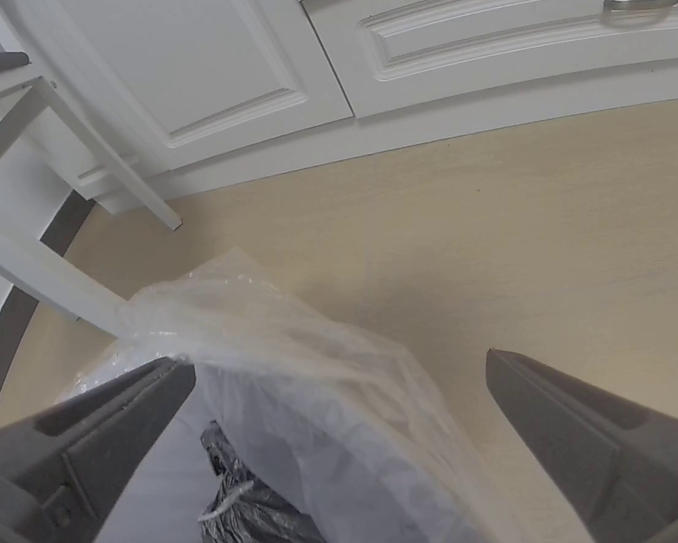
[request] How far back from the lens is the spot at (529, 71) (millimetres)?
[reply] Maybe 307 millimetres.
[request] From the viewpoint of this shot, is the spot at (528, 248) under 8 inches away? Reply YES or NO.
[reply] NO
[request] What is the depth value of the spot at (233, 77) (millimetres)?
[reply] Maybe 374 millimetres.
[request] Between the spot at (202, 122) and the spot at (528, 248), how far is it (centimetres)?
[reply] Roughly 50.8 centimetres.
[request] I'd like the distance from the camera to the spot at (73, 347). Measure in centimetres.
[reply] 56.1 centimetres.
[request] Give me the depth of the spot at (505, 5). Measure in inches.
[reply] Somewhere near 9.5 inches.
